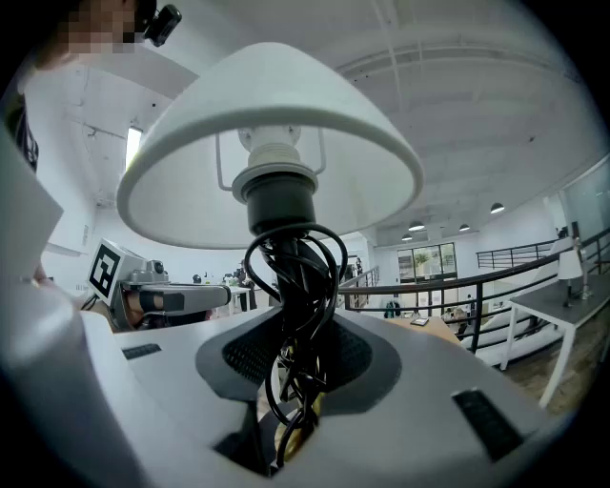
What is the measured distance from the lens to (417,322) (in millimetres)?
932

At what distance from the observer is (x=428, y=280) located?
6.771 meters

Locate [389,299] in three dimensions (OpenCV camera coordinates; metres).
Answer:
(4.985, 3.458, 7.393)

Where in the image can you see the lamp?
[272,133]

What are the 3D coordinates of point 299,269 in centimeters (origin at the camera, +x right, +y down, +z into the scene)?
(-0.3, 2.1, 10.5)

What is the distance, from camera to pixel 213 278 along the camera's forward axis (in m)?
5.601

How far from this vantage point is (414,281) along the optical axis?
23.800 ft

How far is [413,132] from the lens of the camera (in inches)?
84.79

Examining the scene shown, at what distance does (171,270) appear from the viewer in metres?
4.292

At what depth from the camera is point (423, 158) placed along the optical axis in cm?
284.1

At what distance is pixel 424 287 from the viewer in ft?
3.737
